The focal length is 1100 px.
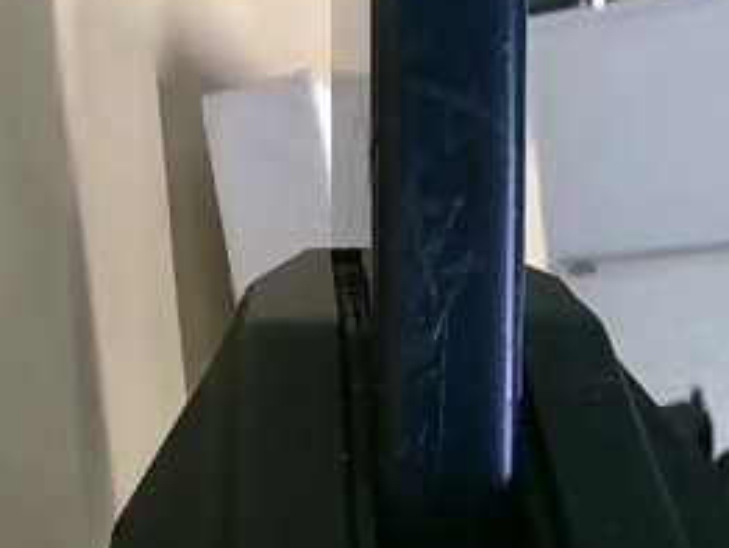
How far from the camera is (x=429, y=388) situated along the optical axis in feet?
0.212

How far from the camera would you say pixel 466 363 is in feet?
0.212

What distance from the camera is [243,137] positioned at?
0.672ft

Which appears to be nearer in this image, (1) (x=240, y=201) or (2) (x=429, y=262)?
(2) (x=429, y=262)

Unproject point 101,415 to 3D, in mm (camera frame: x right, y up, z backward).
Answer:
(-43, -23, -180)

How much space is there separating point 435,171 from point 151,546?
2.7 cm

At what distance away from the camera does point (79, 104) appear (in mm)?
187

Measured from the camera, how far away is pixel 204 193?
0.768 ft

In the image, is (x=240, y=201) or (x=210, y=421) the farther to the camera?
(x=240, y=201)

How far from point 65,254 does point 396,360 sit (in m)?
0.123

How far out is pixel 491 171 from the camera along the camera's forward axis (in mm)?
65

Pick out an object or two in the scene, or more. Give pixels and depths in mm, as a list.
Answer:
- phone (454, 73): 65 mm

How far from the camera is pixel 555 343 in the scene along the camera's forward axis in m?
0.076

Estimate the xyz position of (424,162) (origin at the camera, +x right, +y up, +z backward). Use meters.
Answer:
(0.003, 0.006, -0.065)

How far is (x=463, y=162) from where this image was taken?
65mm

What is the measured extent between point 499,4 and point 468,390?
2.3 cm
